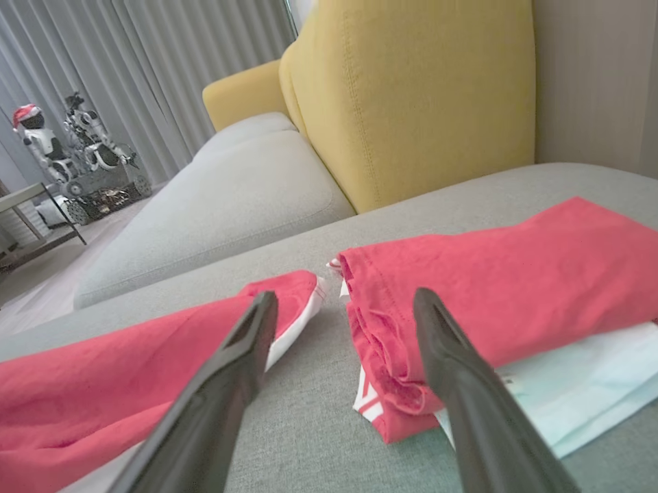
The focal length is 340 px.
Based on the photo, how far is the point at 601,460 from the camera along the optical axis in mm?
131

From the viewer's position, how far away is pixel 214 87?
2.732 metres

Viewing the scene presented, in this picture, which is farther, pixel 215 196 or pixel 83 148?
pixel 83 148

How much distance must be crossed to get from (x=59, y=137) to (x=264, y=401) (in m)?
4.064

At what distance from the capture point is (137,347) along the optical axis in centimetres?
21.8

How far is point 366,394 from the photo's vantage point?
0.605ft

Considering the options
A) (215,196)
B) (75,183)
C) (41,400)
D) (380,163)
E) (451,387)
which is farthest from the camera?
(75,183)

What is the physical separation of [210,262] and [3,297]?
2.094 metres

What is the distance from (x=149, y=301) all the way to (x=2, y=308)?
2026mm

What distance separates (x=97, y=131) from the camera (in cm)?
301.4

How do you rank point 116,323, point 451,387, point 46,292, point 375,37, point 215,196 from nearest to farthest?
1. point 451,387
2. point 116,323
3. point 375,37
4. point 215,196
5. point 46,292

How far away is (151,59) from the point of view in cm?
325.0

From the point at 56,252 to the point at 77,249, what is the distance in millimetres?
270

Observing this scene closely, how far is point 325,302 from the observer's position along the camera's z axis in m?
0.272

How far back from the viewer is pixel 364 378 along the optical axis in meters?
0.194

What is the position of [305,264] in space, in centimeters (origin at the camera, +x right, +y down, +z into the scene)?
(-2.4, 1.9, 34.1)

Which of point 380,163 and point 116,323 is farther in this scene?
point 380,163

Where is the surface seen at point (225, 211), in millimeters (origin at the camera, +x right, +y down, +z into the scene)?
(-199, -67, 669)

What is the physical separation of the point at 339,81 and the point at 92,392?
478mm

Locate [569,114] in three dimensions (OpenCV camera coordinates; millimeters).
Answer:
(354, -195, 493)

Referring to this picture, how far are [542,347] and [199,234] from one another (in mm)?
585

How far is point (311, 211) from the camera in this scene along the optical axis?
0.624 meters

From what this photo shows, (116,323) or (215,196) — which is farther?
(215,196)
